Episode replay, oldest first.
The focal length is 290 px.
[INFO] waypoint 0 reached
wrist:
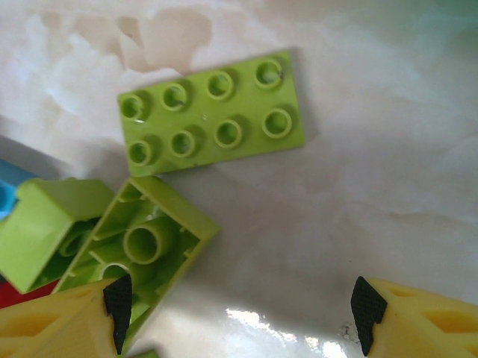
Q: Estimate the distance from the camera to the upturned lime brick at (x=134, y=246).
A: Approx. 3.8 inches
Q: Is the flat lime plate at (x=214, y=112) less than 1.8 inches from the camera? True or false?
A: False
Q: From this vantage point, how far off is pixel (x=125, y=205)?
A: Approx. 3.9 inches
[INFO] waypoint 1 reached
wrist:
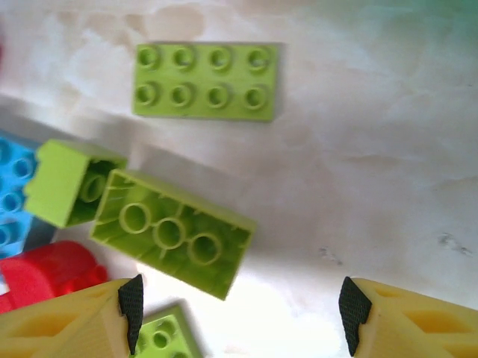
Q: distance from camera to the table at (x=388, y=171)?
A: Approx. 5.1 inches
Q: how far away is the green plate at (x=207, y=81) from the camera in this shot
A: Approx. 5.0 inches
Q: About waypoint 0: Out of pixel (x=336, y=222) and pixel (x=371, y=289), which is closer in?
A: Pixel (x=371, y=289)
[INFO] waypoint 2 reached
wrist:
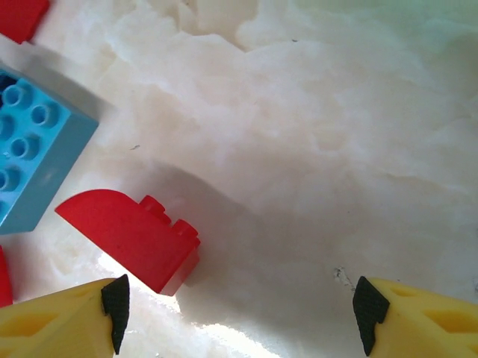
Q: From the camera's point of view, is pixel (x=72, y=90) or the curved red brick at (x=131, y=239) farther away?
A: Pixel (x=72, y=90)
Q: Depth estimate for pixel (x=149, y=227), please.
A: Approx. 4.2 inches
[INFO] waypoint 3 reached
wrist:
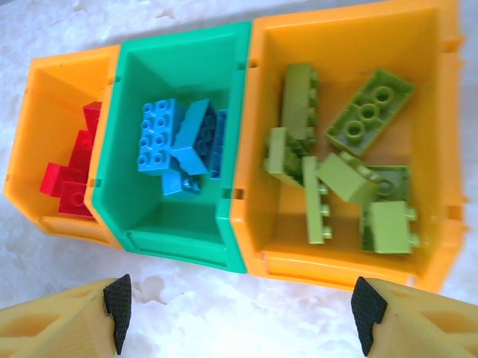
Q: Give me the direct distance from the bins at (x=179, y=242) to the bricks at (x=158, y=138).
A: Approx. 3.5 inches
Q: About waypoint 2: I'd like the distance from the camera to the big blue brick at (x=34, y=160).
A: Approx. 4.9 inches
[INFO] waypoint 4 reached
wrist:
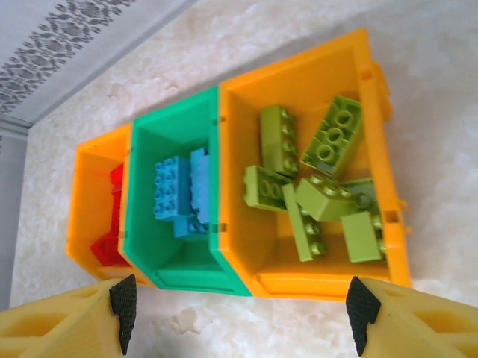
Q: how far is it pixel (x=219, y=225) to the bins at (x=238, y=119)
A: Approx. 3.6 inches
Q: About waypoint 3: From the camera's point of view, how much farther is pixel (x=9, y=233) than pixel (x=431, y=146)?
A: Approx. 8.9 inches
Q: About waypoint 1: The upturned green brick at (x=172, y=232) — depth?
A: Approx. 4.9 inches
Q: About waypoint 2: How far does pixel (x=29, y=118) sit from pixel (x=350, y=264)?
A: Approx. 5.9 inches
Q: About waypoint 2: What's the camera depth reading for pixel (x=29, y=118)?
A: Approx. 4.9 inches
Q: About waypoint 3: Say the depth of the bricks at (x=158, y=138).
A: Approx. 9.7 inches
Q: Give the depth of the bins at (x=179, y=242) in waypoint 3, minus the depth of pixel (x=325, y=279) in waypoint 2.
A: 4.6 inches
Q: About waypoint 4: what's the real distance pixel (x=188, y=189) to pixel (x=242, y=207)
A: Approx. 3.7 inches
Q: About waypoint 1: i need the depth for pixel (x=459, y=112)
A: Approx. 4.9 inches
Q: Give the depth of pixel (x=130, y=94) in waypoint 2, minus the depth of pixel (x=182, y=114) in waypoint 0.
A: 1.5 inches
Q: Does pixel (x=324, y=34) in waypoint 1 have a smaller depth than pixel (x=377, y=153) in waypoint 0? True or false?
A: False
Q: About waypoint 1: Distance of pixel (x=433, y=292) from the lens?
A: Approx. 5.1 inches
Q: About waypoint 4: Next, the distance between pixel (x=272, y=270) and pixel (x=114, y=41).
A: Approx. 19.5 inches
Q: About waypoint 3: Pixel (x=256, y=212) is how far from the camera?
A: Approx. 7.8 inches
